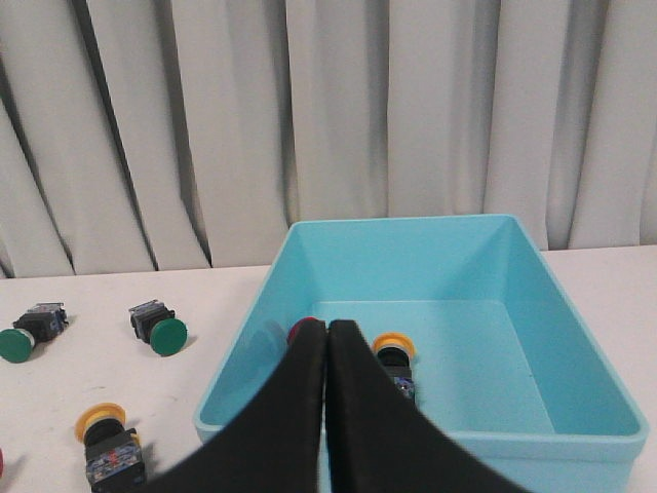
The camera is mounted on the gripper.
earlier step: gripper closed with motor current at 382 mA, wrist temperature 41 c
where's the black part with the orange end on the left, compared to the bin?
it's lying on the table next to the bin, on its left side.
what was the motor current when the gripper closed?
382 mA
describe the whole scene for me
a light blue open bin sits on a pale table in front of a light grey curtain. small black parts with coloured round ends are scattered to the left of it, and a couple more seem to be inside. a dark gripper reaches in from the bottom of the view.
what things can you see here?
a light blue bin, several small black motor-like parts with green, orange or red round ends, a dark gripper, a pale tabletop and a light grey curtain.
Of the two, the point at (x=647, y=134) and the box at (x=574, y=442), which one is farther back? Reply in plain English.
I think the point at (x=647, y=134).
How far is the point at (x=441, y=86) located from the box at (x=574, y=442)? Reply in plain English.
It's about 16.5 in.
